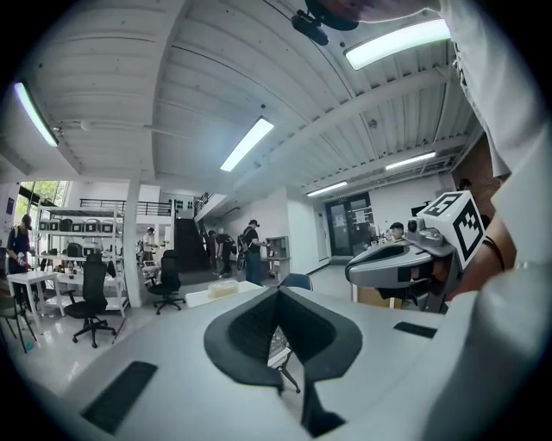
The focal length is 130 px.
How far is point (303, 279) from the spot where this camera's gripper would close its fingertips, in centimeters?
141.5

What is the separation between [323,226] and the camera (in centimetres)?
527.7

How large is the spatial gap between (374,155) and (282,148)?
2382 mm

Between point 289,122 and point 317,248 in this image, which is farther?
point 317,248

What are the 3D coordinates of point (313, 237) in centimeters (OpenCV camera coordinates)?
(137.9, 54.2, 459.6)

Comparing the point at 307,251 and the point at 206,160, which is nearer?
the point at 206,160

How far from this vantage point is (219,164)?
2.644 metres

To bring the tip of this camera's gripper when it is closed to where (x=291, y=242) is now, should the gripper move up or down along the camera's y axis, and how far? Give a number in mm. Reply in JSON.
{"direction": "down", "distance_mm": 542}

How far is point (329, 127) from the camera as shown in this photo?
1.568 meters

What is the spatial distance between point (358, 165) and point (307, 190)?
1.841 metres

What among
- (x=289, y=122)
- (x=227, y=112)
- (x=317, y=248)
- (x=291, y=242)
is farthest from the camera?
(x=317, y=248)

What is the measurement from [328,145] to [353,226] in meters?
3.704

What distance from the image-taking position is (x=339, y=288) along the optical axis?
2702 mm

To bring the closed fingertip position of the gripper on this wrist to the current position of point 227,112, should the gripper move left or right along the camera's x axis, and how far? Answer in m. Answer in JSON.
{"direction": "left", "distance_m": 0.671}

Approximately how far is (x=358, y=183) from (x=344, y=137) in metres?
2.313

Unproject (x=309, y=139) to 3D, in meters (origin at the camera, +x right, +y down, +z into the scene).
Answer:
(0.562, -1.394, 1.922)

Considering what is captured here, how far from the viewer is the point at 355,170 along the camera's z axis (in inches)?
124.80

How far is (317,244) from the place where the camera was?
472.8cm

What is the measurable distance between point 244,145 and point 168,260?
266.5cm

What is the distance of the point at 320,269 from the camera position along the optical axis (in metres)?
4.545

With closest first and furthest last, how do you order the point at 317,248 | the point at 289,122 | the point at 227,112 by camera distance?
the point at 227,112 → the point at 289,122 → the point at 317,248

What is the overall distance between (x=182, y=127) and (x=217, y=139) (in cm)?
60.6

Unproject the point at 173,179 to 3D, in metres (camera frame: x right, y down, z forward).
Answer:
(-2.482, -1.051, 2.589)

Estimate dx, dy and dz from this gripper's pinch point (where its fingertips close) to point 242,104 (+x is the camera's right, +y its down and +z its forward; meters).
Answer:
(-0.438, -1.600, 1.205)

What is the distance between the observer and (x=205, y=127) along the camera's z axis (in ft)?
5.103

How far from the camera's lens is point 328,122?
1549 mm

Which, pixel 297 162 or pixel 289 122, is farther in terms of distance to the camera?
pixel 297 162
